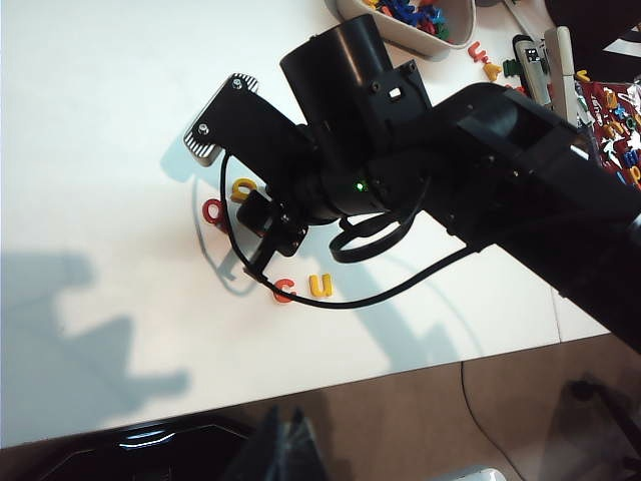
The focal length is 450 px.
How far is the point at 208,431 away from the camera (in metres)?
0.936

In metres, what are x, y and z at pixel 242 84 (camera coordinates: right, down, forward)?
(-0.063, -0.115, 0.333)

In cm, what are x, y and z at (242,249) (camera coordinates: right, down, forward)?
(-8.4, 0.7, 44.1)

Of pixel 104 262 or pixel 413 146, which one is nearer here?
pixel 413 146

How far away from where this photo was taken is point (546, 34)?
63.1 cm

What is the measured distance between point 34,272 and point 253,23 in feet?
1.075

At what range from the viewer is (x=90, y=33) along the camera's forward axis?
1.372 feet

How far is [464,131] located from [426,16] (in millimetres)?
458

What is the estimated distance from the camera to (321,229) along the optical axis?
0.482 m

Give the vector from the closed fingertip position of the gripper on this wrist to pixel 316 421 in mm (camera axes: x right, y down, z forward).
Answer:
(-23, 442, 1124)

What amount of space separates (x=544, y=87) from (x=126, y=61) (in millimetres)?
554

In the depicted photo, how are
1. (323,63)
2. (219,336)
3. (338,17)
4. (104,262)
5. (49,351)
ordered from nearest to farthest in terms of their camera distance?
(323,63), (49,351), (104,262), (219,336), (338,17)

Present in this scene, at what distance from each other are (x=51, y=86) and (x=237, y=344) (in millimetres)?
279

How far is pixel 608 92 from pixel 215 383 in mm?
743

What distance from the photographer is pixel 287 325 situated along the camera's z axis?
447 mm

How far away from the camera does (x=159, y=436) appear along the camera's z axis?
893 mm

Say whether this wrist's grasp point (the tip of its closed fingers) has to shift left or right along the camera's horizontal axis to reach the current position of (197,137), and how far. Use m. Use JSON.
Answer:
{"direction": "left", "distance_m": 0.087}

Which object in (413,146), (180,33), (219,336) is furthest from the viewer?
(180,33)

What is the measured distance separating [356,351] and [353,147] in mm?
270

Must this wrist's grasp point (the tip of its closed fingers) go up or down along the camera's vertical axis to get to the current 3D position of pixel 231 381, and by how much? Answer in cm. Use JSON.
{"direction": "down", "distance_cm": 8.9}

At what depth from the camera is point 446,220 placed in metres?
0.231

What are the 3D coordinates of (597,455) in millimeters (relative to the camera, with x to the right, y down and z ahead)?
(965, 768, 1637)

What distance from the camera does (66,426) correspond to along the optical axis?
14.05 inches

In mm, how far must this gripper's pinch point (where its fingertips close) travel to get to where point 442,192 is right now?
157

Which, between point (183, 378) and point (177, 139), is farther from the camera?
point (177, 139)

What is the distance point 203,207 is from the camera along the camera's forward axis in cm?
43.1
